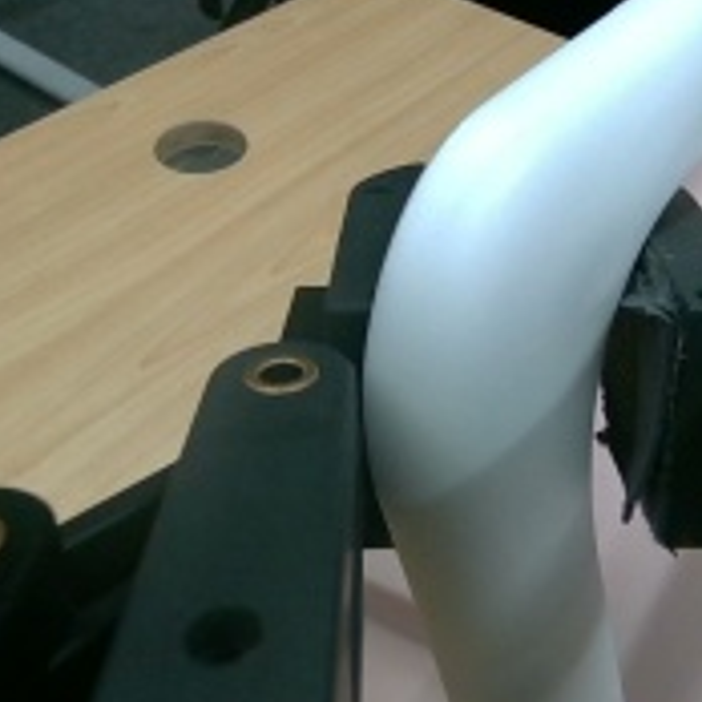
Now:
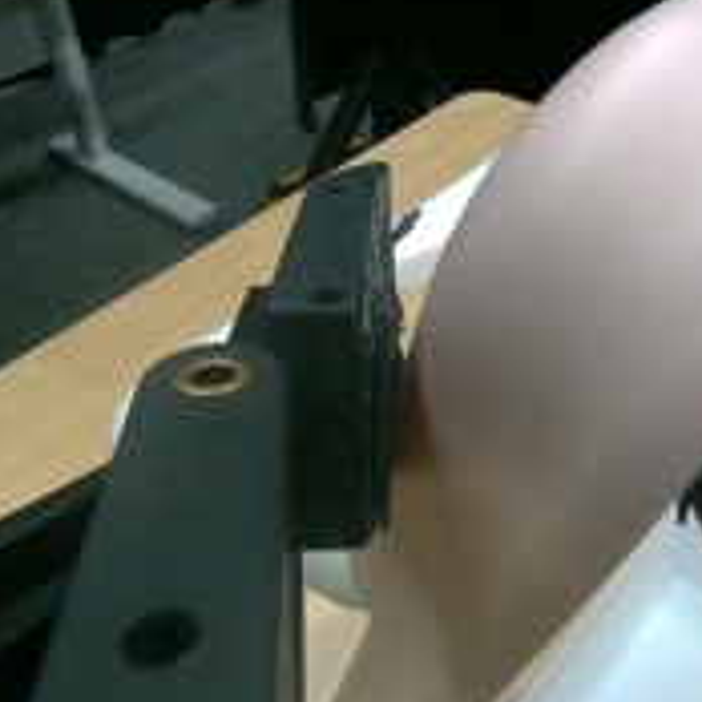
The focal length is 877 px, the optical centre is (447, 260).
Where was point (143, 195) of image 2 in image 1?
[29, 76]
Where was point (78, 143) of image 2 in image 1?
out of view
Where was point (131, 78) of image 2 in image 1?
out of view
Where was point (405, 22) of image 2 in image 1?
out of view
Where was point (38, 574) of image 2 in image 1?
on the gripper
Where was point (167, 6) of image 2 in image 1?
out of view
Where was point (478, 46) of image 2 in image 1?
out of view
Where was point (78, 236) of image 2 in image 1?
out of view
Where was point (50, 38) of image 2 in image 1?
out of view
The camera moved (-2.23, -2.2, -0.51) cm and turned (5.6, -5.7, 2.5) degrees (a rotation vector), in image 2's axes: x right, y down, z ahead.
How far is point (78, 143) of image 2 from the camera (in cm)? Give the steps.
In image 1: out of view, so can't triangulate
Depth: about 176.7 cm
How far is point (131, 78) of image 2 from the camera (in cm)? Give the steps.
In image 1: out of view, so can't triangulate
Depth: about 217.6 cm
